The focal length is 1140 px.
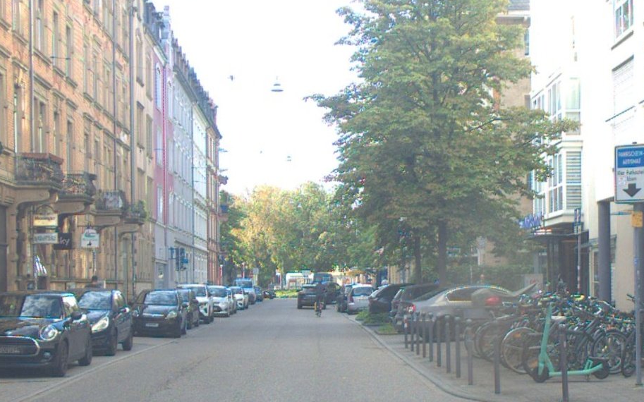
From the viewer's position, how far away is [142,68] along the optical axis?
6317 centimetres

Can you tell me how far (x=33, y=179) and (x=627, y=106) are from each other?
20.0 m

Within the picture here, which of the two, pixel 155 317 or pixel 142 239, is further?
pixel 142 239

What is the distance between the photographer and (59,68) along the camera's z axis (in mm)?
42633

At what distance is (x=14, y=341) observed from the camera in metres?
19.7

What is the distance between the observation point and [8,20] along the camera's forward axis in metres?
35.3

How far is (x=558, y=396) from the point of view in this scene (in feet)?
47.0

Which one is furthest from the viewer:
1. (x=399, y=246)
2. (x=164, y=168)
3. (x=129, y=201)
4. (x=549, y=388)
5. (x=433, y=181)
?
(x=164, y=168)

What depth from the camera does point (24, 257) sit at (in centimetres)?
3674

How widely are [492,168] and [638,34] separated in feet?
31.1

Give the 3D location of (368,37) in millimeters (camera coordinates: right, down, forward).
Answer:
(1498, -4989, 36911)

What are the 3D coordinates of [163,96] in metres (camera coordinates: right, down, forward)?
(-9.97, -6.22, 72.90)

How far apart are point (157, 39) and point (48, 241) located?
32220 mm

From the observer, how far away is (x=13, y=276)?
35.2 m

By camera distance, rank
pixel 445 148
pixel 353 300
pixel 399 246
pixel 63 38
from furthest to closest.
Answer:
1. pixel 353 300
2. pixel 399 246
3. pixel 63 38
4. pixel 445 148

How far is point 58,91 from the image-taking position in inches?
1637

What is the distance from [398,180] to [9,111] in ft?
39.4

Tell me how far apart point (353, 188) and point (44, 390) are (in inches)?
833

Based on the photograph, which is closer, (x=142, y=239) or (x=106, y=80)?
(x=106, y=80)

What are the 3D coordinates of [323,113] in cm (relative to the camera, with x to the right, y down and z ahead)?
(7, -279, 3848)

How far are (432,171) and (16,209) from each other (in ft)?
42.1

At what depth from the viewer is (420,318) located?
25.6 m

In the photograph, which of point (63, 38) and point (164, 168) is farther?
point (164, 168)
